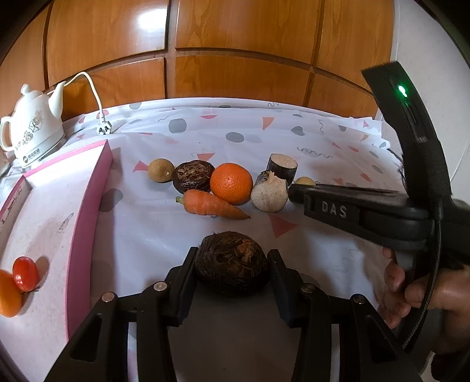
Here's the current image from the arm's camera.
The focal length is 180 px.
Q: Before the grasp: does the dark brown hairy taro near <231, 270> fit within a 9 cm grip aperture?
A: yep
